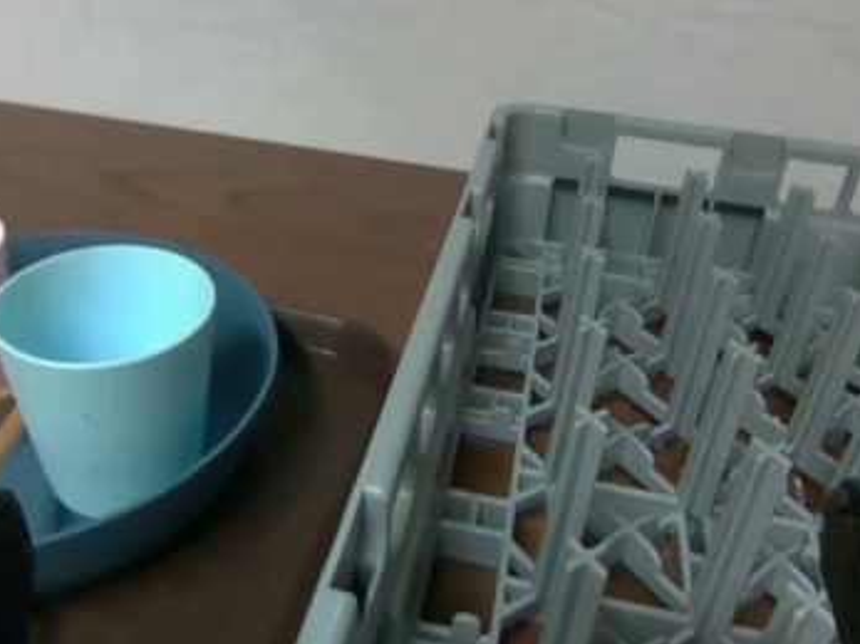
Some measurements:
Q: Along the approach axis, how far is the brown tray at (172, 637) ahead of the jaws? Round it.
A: 12 cm
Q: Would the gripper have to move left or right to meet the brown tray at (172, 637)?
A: left
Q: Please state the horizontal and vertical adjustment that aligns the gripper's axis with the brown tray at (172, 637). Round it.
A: left 8 cm, then down 15 cm
